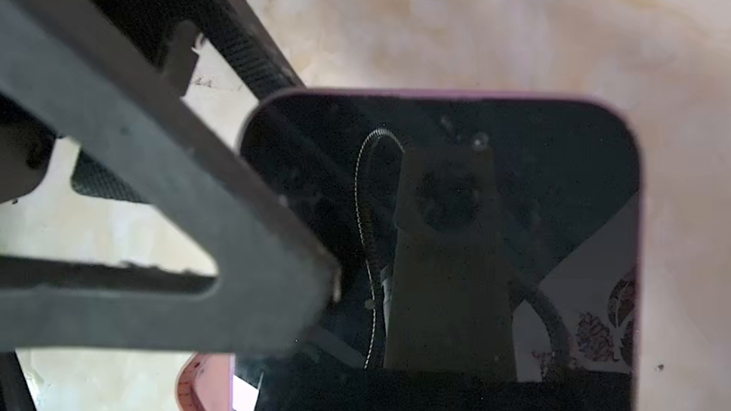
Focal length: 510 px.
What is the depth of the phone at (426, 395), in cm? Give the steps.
True size ≈ 6.5 cm
Opposite edges: (252, 389), (633, 403)
Size in pixels = √((633 − 252)² + (403 − 389)²) = 381 px
Distance = focal length × true size / size in pixels = 510 × 6.5 / 381 = 8.7 cm
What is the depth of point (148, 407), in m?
0.261
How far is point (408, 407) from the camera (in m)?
0.087
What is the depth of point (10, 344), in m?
0.070
